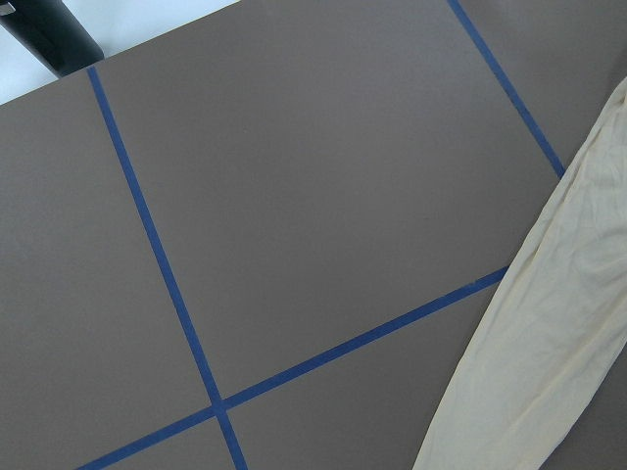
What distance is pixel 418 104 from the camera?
1.579 ft

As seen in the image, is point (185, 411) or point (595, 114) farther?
point (595, 114)

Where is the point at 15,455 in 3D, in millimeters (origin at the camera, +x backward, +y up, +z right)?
(-425, -205, -281)

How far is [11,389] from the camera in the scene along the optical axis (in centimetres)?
43.9

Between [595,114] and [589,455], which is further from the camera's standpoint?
[595,114]

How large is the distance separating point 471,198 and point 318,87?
0.199 meters

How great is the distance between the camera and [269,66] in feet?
1.644

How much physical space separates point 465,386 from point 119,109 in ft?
1.494

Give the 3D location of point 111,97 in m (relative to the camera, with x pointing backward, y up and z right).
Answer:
(-0.504, 0.155, -0.224)

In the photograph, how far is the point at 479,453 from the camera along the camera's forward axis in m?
0.401

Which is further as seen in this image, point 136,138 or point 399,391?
point 136,138

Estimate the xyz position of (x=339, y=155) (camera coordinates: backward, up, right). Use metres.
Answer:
(-0.474, 0.086, 0.026)

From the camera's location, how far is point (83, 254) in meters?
0.465

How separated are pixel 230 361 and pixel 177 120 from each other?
0.855ft

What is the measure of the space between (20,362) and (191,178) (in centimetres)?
24.6

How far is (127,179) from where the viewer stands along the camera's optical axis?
0.481m

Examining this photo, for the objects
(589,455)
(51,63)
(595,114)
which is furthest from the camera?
(51,63)

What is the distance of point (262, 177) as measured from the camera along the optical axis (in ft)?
1.552

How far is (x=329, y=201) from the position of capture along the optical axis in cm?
46.3

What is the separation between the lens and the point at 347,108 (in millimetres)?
485

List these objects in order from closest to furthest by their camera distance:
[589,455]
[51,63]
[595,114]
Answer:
[589,455], [595,114], [51,63]

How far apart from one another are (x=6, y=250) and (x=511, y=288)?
0.508 m

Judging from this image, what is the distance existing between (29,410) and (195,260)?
21.0 centimetres
